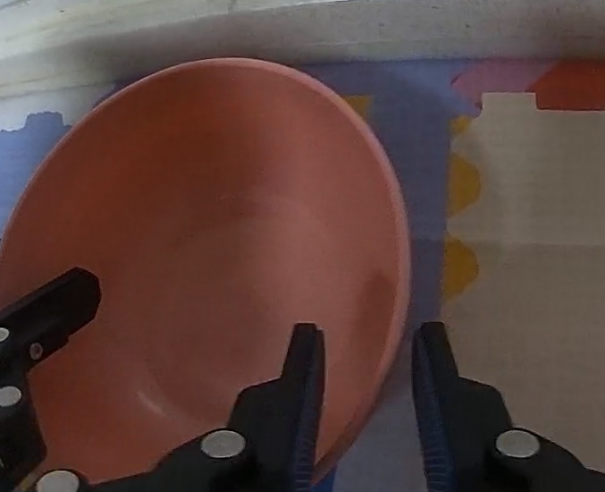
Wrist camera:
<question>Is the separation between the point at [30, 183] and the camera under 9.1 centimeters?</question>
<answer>No.</answer>
